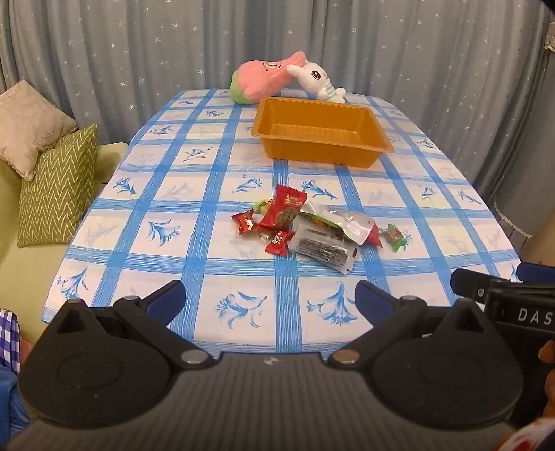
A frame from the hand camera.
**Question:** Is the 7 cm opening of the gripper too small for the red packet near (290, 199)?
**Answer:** Nope

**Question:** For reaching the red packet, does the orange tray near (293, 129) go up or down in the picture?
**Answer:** down

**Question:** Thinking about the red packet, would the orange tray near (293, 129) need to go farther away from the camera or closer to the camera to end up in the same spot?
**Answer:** closer

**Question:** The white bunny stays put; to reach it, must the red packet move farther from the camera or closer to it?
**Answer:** farther

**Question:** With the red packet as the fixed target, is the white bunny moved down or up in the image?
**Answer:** down

